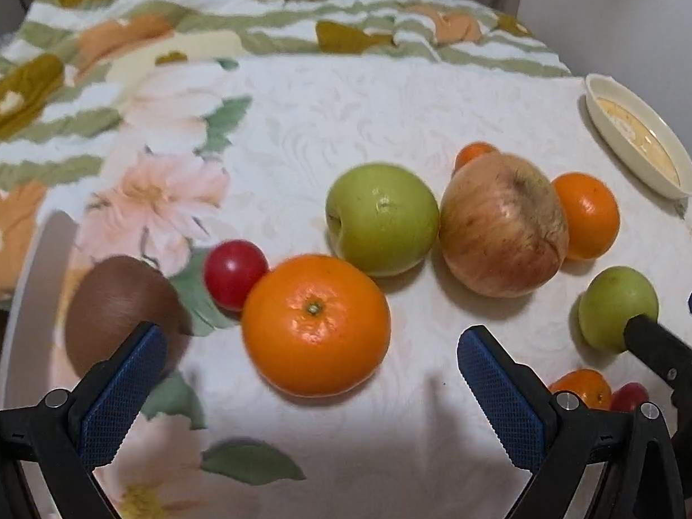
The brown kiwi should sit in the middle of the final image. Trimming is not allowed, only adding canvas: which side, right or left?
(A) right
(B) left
B
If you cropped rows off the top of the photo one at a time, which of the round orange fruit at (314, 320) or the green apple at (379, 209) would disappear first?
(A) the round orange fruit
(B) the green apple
B
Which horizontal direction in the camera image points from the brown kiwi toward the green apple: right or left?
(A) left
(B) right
B
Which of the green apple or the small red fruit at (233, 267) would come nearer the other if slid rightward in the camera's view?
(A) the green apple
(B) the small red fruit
B
